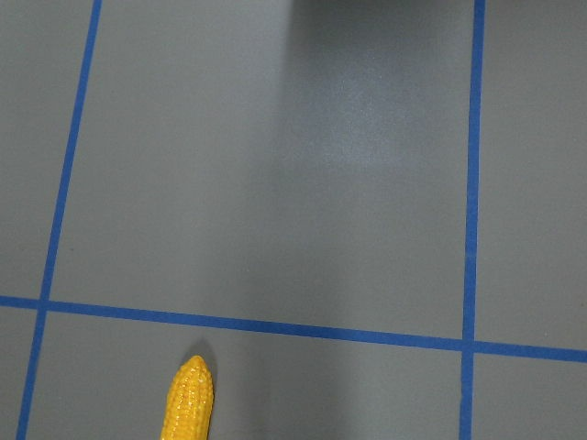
Distance of the spot at pixel (73, 70) relative to the spot at pixel (238, 121) (cm)? Just the number.

19.3

I'd like to know the distance between the spot at pixel (446, 258) and the spot at pixel (193, 364). I need it in cm. Just the number.

24.1

Find the depth of the spot at pixel (215, 359). I need it in cm. Just the number.

38.9

